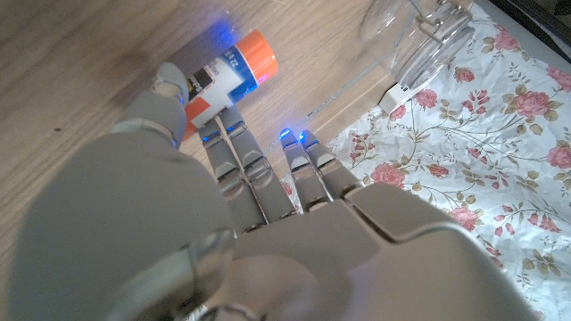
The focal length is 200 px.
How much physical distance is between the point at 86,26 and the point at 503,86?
0.75 m

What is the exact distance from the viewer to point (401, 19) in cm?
20.4

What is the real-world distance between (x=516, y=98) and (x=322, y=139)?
461mm

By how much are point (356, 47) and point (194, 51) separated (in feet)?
0.72

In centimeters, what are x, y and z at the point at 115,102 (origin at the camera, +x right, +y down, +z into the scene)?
(-11.2, -3.9, 13.5)

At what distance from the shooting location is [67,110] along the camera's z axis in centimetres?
12.1

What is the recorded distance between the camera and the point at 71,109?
12.3cm

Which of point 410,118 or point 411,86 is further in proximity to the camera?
point 410,118

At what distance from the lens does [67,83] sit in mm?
111

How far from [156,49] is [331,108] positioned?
1.058 feet

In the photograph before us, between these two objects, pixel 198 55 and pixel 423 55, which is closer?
pixel 198 55

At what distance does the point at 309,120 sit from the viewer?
0.37 m

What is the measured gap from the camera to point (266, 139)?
12.71 inches

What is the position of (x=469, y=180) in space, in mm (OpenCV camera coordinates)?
(451, 34, 478)

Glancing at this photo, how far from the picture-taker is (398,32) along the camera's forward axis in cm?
21.0

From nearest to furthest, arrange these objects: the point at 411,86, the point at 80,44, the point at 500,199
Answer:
the point at 80,44 < the point at 411,86 < the point at 500,199

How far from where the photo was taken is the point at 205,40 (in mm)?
139

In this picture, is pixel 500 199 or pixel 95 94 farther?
pixel 500 199

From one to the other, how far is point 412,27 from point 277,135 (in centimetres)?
21.0

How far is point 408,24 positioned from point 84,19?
250 mm

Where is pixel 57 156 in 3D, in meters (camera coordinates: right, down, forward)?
(-0.156, -0.005, 0.140)

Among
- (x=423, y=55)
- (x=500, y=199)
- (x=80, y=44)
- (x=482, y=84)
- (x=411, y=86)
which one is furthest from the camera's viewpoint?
(x=482, y=84)

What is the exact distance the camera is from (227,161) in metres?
0.13
